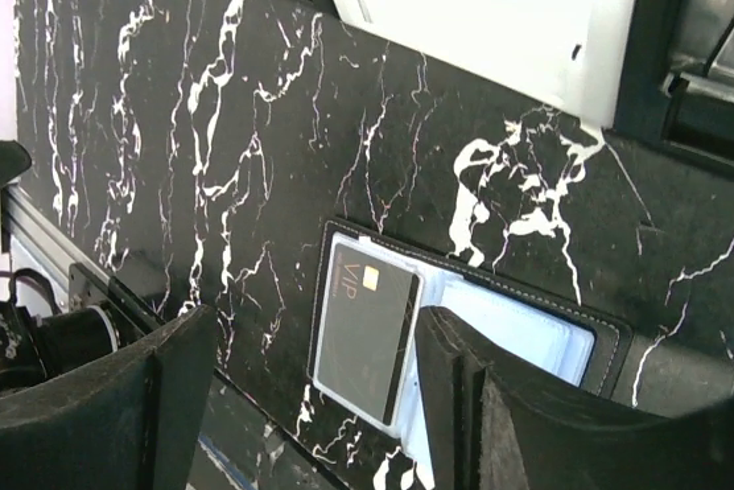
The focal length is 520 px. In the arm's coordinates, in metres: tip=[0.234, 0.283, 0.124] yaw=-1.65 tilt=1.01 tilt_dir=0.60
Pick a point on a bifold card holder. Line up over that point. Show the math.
Bifold card holder: at (376, 280)
Going straight down, the gripper lands at: (492, 266)
Offset right in the image ≈ -0.055 m
Offset up in the image ≈ -0.013 m
Image right, in the arm's axes = (cos(yaw), sin(yaw)) = (cos(-1.65), sin(-1.65)) = (-0.079, -0.997)
Image up, in the arm's axes = (-sin(yaw), cos(yaw)) = (0.997, -0.079)
Move = offset right · image right + offset up · image up = -0.055 · (-0.079, -0.997) + (-0.013) · (0.997, -0.079) = (-0.009, 0.056) m
Goal = tip + move = (0.234, 0.283) + (-0.009, 0.056) = (0.225, 0.339) m
Distance to move = √((-0.009)² + 0.056²) = 0.057 m
Lined up to begin with (within 0.02 m)? 0.057 ≥ 0.02, so no
